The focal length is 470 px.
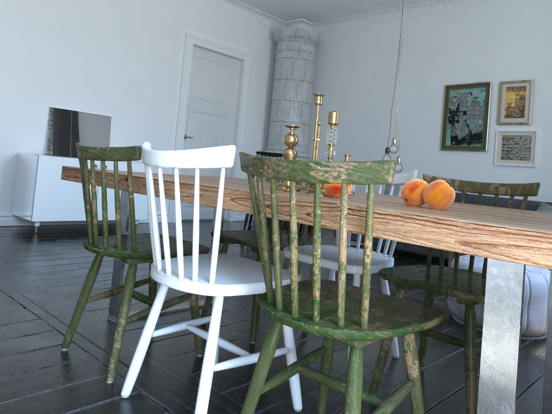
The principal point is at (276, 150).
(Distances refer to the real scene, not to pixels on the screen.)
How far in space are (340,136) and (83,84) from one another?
355 cm

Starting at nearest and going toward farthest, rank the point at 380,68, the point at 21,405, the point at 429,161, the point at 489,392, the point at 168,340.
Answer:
the point at 489,392
the point at 21,405
the point at 168,340
the point at 429,161
the point at 380,68

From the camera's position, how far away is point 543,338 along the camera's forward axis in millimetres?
2594

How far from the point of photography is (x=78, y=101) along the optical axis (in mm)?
5202

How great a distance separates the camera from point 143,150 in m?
1.48

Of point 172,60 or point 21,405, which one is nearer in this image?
point 21,405

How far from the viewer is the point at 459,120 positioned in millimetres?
5762

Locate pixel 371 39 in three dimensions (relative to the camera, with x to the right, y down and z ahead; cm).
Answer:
(135, -157, 674)

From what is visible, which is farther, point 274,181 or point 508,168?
point 508,168

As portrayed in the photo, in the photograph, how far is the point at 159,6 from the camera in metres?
5.89

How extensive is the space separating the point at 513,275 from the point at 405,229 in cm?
31

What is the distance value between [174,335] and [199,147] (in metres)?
4.46

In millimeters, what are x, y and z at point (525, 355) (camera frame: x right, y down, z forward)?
(1203, 990, 2290)

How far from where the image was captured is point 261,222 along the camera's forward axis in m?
1.21

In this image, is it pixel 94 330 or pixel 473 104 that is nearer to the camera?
pixel 94 330

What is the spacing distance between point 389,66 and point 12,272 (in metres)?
5.13

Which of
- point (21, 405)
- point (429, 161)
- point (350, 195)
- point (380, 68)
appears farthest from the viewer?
point (380, 68)

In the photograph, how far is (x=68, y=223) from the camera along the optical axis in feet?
16.9

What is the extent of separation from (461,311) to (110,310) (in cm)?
189

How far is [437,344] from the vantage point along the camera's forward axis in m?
2.33

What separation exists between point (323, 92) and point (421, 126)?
1.73m

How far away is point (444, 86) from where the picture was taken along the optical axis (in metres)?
5.93

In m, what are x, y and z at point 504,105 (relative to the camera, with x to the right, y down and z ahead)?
(2.60, -0.51, 5.41)
